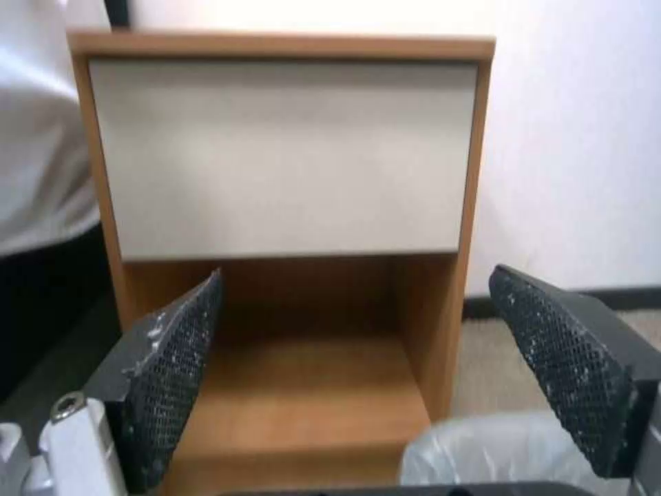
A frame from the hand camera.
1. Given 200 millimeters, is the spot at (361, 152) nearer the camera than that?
No.
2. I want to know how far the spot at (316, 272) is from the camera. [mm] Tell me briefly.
700 millimeters or so.
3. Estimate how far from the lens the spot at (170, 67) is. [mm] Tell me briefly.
About 309 millimeters.
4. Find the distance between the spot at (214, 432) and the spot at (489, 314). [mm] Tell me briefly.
Around 479 millimeters.
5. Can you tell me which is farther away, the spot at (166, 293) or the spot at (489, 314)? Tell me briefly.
The more distant is the spot at (489, 314).
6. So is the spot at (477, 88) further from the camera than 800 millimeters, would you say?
No.
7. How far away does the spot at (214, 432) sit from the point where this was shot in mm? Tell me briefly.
472 millimeters from the camera.
